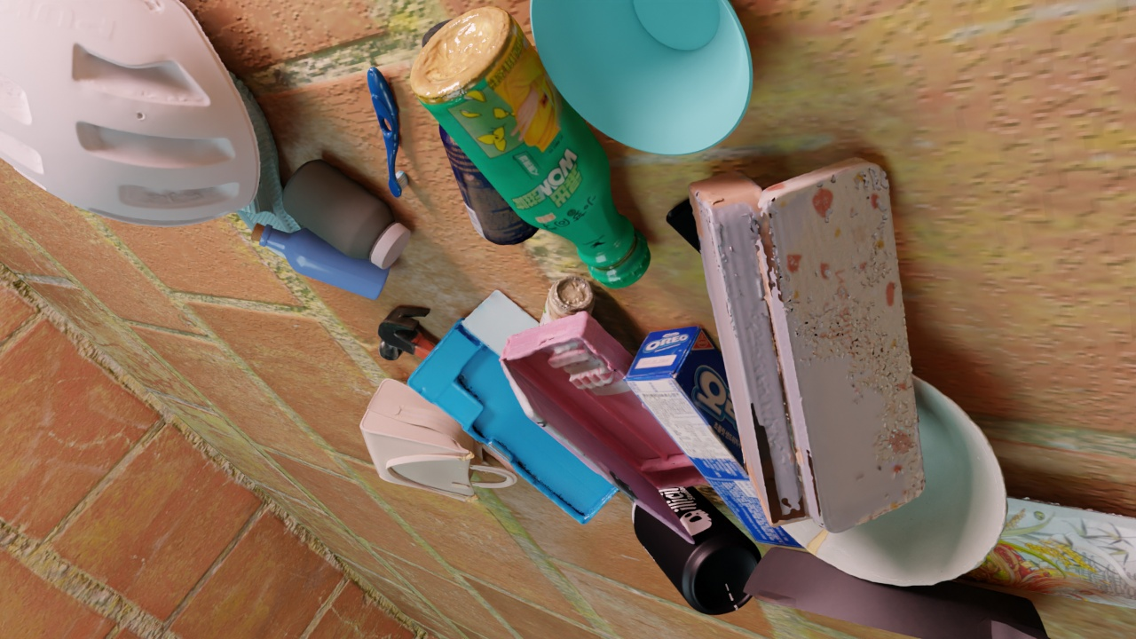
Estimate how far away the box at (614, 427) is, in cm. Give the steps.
Opposite edges: (504, 346), (693, 536)
Real size: about 22.5 cm
Size in pixels = sqrt((693 - 504)^2 + (536 - 346)^2) = 268 px
Focal length: about 810 px
Depth = focal length * real size / size in pixels = 810 * 22.5 / 268 = 68.0 cm
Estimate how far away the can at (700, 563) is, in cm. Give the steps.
Opposite edges: (660, 491), (747, 602)
Real size: about 13.6 cm
Size in pixels = sqrt((747 - 660)^2 + (602 - 491)^2) = 141 px
Depth = focal length * real size / size in pixels = 810 * 13.6 / 141 = 78.1 cm
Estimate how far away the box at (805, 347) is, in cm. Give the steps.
Opposite edges: (788, 179), (833, 532)
Real size: about 21.3 cm
Size in pixels = sqrt((833 - 788)^2 + (532 - 179)^2) = 356 px
Depth = focal length * real size / size in pixels = 810 * 21.3 / 356 = 48.5 cm
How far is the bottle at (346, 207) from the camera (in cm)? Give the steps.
Opposite edges: (290, 178), (401, 253)
Real size: about 12.2 cm
Size in pixels = sqrt((401 - 290)^2 + (253 - 178)^2) = 134 px
Depth = focal length * real size / size in pixels = 810 * 12.2 / 134 = 73.7 cm
